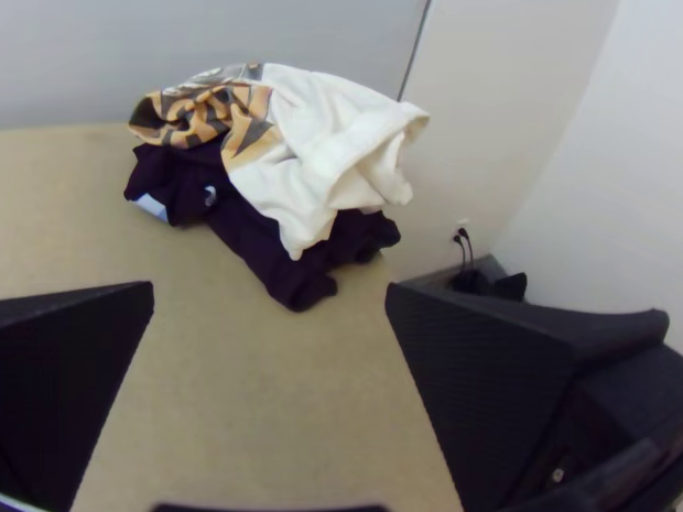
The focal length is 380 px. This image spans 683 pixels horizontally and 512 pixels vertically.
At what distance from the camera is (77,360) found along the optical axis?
0.205 ft

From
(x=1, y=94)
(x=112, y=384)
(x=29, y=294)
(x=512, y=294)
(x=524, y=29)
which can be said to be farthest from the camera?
(x=512, y=294)

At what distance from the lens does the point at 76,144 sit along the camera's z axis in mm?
397

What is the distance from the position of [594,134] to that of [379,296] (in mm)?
1334

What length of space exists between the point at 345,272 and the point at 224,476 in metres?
0.23

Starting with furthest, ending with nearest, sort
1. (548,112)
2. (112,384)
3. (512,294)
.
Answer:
(512,294), (548,112), (112,384)

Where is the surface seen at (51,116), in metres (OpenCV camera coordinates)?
(-0.444, -0.205, 0.427)

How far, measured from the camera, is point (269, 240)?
337mm

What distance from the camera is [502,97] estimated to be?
37.05 inches

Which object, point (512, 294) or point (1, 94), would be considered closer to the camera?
point (1, 94)

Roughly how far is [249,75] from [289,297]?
21.7 cm

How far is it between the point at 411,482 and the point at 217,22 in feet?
2.04

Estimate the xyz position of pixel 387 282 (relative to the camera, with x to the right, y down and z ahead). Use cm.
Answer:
(5.0, 2.9, 40.7)

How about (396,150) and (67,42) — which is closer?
(396,150)

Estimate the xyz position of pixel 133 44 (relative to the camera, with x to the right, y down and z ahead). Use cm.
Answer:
(-29.5, -30.4, 42.5)

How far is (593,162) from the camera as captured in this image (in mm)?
1217

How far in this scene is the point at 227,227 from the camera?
0.36 metres

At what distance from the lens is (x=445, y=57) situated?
740 millimetres

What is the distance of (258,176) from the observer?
0.30 m

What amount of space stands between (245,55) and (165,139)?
30.7 centimetres

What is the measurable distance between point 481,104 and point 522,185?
0.63 meters

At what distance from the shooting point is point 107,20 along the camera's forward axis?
0.38 metres

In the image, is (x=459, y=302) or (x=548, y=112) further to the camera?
(x=548, y=112)
